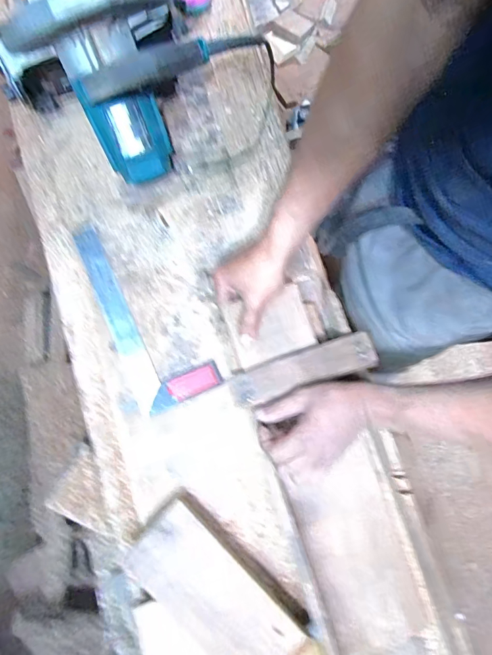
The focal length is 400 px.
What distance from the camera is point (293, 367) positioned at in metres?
0.50

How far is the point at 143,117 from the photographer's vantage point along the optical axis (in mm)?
547

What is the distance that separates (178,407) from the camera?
58.8 centimetres

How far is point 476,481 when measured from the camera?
1233 millimetres

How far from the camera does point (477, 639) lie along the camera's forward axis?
1.17 metres

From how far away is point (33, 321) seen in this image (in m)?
1.22

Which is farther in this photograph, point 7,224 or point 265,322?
point 7,224

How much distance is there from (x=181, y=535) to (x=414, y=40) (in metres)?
0.60

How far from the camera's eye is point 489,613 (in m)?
1.19

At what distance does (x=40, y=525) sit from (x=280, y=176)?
1.10 meters

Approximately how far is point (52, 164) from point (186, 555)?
0.62 metres

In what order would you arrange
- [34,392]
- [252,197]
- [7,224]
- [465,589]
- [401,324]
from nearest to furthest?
[401,324]
[252,197]
[34,392]
[465,589]
[7,224]

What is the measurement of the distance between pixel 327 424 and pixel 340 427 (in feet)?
0.06

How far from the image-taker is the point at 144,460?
0.58m

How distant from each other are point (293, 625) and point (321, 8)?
177.6cm

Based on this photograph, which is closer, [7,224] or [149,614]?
[149,614]

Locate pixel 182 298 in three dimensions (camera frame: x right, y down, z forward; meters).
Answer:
(-0.099, -0.045, 0.614)

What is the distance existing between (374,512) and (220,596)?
9.33 inches

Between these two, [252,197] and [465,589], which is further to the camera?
[465,589]

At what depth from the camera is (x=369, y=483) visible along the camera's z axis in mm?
548

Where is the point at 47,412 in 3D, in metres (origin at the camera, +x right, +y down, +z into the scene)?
(-0.504, 0.217, 1.011)

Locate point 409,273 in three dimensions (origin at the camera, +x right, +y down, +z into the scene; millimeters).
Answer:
(192, -63, 466)

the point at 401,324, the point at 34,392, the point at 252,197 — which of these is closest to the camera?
the point at 401,324
